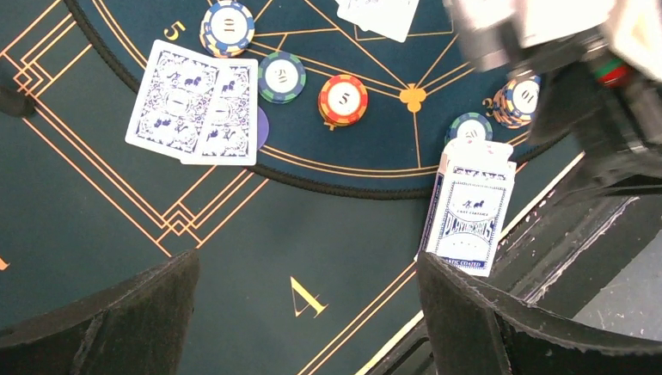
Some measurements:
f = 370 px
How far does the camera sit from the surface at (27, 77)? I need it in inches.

12

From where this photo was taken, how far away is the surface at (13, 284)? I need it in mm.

304

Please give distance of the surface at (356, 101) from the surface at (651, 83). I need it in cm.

21

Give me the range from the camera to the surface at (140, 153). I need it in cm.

31

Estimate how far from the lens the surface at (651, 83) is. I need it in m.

0.13

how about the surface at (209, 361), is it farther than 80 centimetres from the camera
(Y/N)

N

